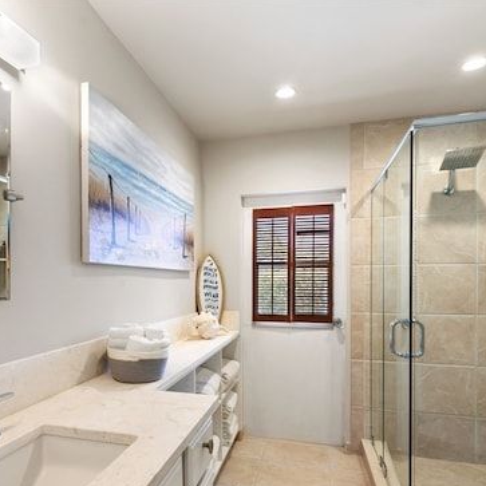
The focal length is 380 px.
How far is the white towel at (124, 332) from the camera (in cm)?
159.4
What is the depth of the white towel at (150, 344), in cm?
150.2
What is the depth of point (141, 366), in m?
1.504
